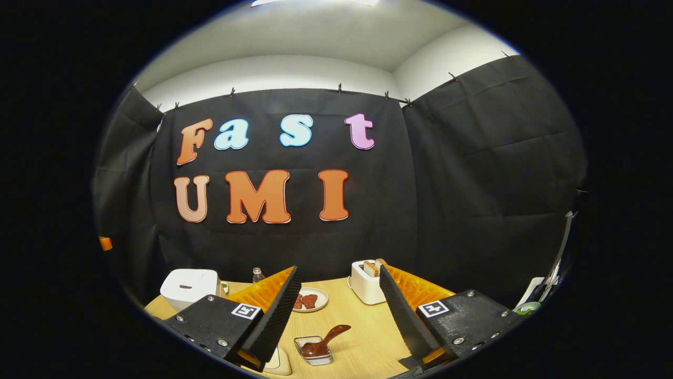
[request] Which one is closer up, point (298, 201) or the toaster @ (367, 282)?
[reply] That would be the toaster @ (367, 282).
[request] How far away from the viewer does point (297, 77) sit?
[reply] Depth: 118 cm.
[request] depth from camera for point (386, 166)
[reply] It's 104 cm away.
